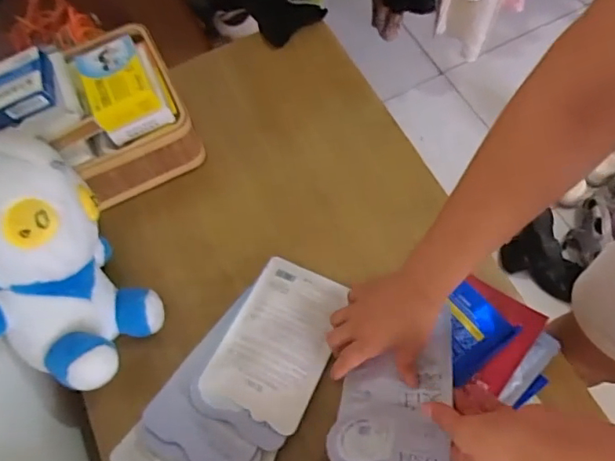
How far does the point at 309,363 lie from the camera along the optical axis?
0.558m

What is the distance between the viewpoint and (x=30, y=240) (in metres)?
0.475

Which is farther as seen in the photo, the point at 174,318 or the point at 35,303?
the point at 174,318

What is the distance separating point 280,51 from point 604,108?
0.537 meters

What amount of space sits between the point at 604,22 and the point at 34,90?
22.01 inches

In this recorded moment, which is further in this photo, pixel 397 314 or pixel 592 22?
pixel 397 314

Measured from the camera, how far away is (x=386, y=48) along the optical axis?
1.347 metres

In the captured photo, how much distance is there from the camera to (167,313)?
63.0 cm

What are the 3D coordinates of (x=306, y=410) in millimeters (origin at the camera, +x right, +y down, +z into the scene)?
(-1, 194, 544)

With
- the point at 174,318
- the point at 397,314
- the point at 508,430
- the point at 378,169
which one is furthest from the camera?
the point at 378,169

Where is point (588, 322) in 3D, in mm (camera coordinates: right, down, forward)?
(350, 115, 626)

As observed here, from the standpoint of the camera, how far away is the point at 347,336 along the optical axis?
0.521 metres

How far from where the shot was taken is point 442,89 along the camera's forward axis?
1433mm

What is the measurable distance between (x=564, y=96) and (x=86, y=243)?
455mm

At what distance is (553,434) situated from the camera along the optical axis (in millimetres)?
378

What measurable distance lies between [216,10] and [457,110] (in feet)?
2.501

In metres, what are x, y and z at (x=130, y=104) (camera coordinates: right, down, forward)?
(-0.203, -0.144, 0.578)

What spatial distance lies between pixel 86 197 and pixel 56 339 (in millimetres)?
149

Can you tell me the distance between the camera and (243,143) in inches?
28.55

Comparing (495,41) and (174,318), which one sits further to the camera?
(495,41)

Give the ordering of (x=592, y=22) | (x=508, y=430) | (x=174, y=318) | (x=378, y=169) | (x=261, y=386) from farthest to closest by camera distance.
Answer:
(x=378, y=169) > (x=174, y=318) > (x=261, y=386) > (x=508, y=430) > (x=592, y=22)

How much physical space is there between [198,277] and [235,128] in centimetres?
22.9

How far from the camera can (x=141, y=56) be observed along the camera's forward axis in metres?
0.626
